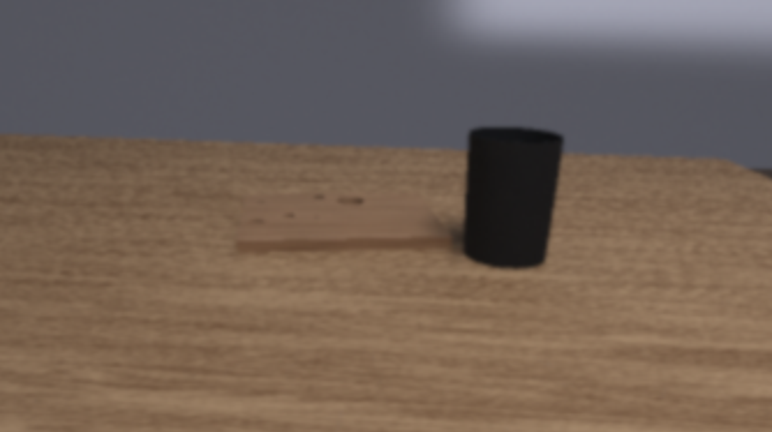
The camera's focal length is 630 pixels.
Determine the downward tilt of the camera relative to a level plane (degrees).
Around 18°.
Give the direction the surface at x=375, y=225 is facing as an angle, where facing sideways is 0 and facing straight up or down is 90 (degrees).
Around 90°.
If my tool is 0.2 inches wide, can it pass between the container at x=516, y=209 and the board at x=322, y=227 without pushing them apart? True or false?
True.
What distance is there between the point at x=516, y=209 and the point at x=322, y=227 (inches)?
Around 7.2 inches.
